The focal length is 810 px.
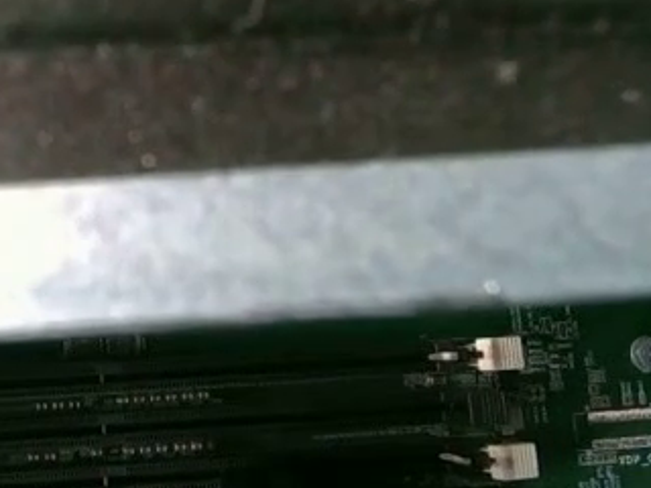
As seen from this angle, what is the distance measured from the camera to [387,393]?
176 millimetres

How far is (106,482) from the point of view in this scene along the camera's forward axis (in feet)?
0.536

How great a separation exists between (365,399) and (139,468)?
4.9 cm

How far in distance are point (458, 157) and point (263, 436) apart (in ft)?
0.486

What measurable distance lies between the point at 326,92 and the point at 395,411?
0.502 ft

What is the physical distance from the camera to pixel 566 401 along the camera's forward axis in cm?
18.6

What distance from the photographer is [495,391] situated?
0.181 metres

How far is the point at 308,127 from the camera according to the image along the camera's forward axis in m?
0.029

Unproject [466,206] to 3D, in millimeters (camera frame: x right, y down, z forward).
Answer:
(5, -1, 30)

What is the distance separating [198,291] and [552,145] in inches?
0.54

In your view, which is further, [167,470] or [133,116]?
[167,470]

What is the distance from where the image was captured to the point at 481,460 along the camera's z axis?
0.166m

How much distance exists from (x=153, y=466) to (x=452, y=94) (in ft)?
0.494

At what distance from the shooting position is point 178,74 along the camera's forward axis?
0.092 ft

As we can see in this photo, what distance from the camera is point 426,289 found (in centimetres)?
2.9

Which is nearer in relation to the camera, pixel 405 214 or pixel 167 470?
pixel 405 214

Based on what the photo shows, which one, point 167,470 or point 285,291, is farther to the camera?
point 167,470

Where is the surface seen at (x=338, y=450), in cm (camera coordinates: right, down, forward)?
(0.2, 4.3, 17.2)

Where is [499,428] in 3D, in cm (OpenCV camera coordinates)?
(3.6, 3.9, 18.0)

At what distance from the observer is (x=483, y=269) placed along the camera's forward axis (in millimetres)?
30
